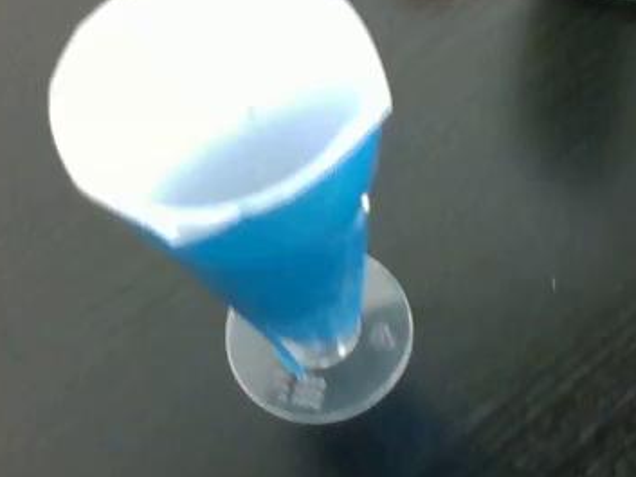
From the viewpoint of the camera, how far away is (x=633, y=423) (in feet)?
0.953

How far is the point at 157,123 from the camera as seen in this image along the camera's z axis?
0.645ft

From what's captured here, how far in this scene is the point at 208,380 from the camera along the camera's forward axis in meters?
0.317

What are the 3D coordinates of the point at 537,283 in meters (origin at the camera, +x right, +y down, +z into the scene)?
(0.064, 0.013, 0.315)

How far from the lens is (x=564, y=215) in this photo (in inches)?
12.79

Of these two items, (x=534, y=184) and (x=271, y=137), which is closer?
(x=271, y=137)

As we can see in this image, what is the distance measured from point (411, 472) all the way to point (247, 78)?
138mm

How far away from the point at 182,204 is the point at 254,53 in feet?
0.106

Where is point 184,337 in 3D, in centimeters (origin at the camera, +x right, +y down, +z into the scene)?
(-4.0, 2.9, 32.5)

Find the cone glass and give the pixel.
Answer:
(254, 207)

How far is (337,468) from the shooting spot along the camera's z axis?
0.298 meters

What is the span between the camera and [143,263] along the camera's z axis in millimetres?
340

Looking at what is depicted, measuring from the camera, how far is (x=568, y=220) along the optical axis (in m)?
0.324

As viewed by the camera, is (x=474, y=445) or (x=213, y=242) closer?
(x=213, y=242)

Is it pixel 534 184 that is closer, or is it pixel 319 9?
pixel 319 9

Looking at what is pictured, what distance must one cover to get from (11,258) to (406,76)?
13.8cm

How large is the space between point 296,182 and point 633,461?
5.86 inches

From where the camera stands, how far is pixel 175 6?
0.209 meters
